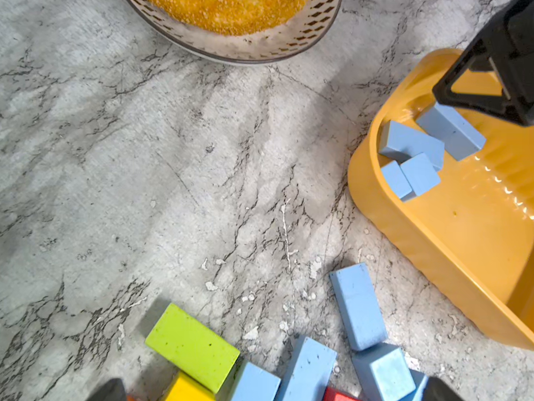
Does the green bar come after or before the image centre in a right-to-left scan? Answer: after
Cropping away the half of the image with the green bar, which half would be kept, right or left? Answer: right
